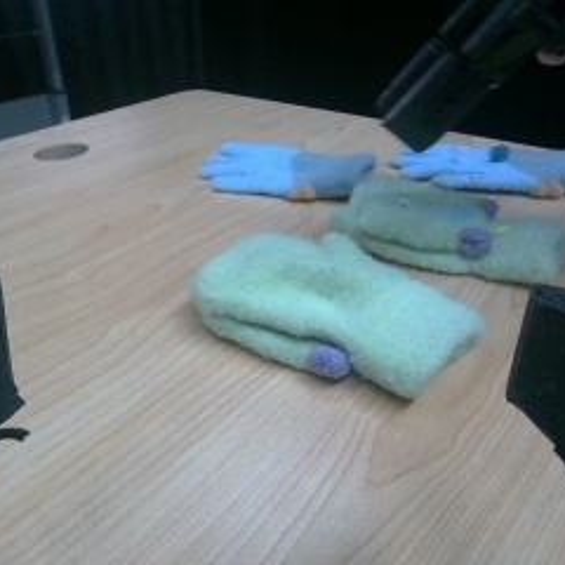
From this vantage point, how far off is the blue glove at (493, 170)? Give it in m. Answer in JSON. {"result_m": 0.354}
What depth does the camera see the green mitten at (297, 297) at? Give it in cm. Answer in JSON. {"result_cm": 21.5}
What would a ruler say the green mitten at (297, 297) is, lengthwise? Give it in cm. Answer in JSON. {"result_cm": 10.3}
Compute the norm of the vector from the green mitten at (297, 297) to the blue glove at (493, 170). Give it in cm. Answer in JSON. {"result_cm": 22.8}
